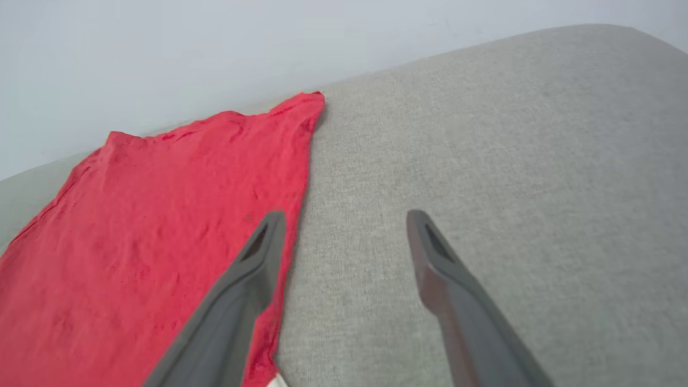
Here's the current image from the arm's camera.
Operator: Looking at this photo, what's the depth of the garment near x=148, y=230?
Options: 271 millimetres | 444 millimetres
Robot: 271 millimetres
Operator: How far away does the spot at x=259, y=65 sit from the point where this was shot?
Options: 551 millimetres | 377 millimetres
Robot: 551 millimetres
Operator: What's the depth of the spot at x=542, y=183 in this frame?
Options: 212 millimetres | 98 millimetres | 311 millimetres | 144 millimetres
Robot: 212 millimetres
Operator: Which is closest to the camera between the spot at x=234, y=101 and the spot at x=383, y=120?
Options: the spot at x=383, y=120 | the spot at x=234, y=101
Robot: the spot at x=383, y=120
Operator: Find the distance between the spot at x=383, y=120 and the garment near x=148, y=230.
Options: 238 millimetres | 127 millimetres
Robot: 238 millimetres
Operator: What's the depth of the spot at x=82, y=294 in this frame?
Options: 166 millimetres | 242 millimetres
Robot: 242 millimetres
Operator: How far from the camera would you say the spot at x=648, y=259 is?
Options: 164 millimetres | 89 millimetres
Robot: 164 millimetres
